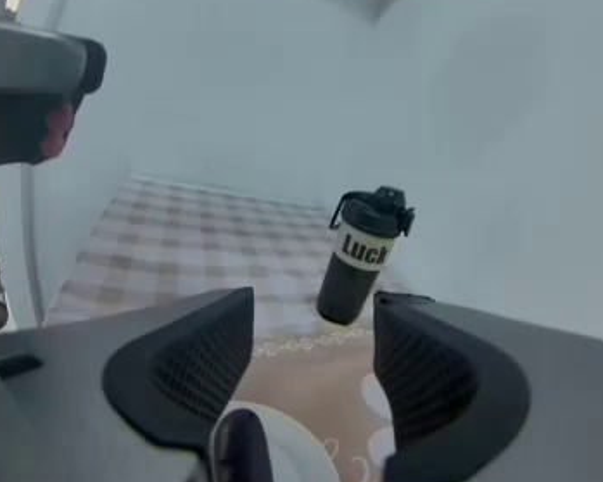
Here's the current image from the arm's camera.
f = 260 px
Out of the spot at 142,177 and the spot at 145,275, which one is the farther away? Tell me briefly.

It's the spot at 142,177.

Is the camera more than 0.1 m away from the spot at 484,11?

yes

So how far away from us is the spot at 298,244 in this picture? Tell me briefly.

I'd say 0.627 m.

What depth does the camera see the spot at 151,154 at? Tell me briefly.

Maybe 0.680 m.

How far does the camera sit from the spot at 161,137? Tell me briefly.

Its depth is about 0.664 m.

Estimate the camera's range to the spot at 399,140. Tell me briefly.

The camera is 0.622 m from the spot at 399,140.

